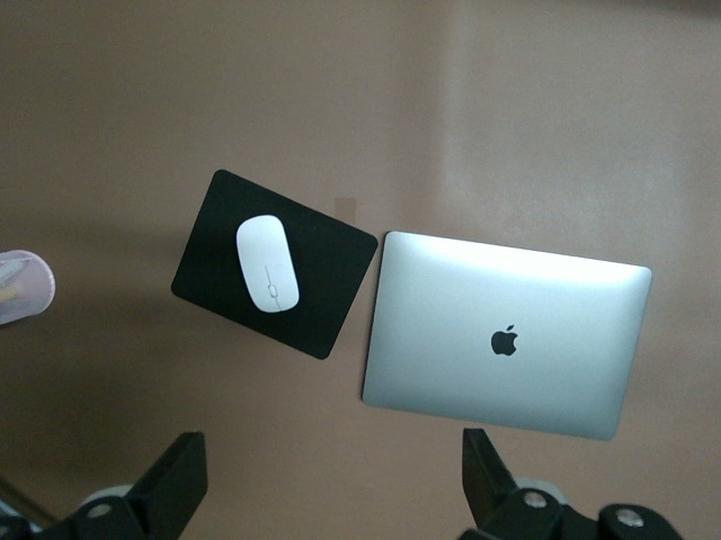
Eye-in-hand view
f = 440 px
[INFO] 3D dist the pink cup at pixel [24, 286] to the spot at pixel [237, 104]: 32.5 cm
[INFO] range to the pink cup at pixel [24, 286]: 50.1 cm
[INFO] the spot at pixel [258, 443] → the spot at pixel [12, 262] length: 35.5 cm
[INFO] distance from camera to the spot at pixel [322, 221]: 50.3 cm
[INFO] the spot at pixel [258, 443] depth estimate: 54.5 cm
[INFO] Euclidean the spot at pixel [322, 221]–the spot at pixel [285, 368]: 18.4 cm
